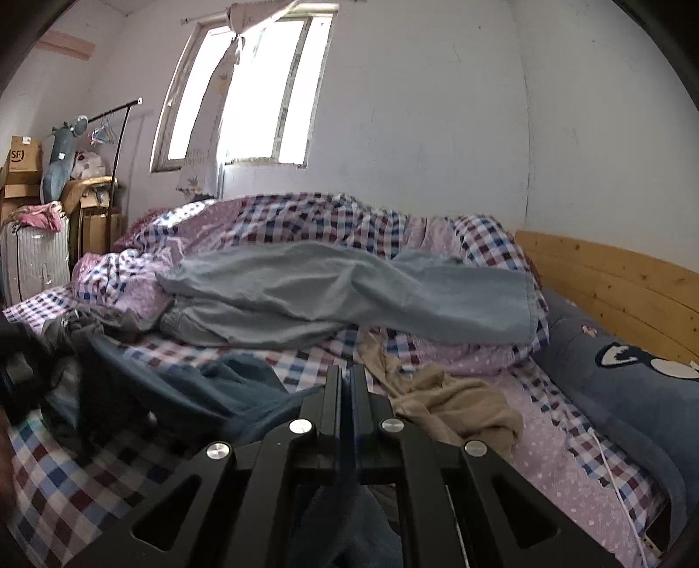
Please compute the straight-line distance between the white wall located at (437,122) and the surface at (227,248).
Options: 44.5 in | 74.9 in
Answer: 44.5 in
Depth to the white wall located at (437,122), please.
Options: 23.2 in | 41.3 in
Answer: 41.3 in
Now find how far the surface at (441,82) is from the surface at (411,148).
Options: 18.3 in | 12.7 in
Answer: 18.3 in
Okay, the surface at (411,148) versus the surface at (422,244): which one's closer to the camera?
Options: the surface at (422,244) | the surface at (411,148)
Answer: the surface at (422,244)
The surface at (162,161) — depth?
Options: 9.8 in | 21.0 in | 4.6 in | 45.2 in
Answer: 45.2 in
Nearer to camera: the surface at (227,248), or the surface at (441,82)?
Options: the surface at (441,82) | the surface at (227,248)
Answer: the surface at (227,248)
